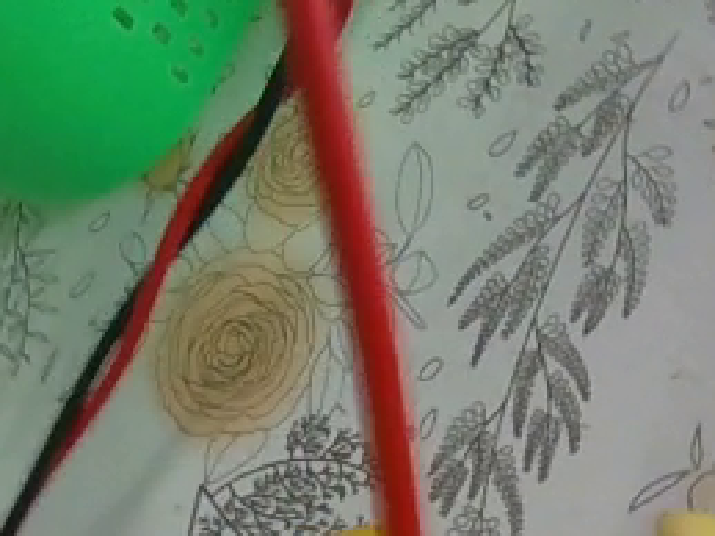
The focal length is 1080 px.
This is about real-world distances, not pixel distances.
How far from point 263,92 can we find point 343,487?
0.096 meters

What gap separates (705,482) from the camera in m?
0.172

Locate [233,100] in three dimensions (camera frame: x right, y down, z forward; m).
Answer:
(-0.028, -0.039, 0.256)

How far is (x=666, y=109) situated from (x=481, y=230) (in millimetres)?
43

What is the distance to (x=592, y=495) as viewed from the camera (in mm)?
181

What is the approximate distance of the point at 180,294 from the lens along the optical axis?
0.243m

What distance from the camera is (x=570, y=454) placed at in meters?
0.186

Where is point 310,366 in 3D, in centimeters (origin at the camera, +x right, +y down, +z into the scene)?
(-0.9, 1.9, 21.9)

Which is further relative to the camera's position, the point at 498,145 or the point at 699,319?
the point at 498,145

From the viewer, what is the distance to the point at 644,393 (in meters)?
0.183

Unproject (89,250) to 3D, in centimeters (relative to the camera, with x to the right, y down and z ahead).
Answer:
(-6.1, -0.5, 26.1)

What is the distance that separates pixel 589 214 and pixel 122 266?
110 mm

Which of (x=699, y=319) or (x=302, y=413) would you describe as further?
(x=302, y=413)

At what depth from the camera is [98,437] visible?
239 millimetres

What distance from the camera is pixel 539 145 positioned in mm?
211

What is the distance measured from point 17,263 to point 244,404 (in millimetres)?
80

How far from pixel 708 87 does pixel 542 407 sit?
68 millimetres

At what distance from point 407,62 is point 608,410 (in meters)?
0.093

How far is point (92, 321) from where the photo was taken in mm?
252

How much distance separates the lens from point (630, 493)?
7.00 inches

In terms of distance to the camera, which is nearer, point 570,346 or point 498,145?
point 570,346
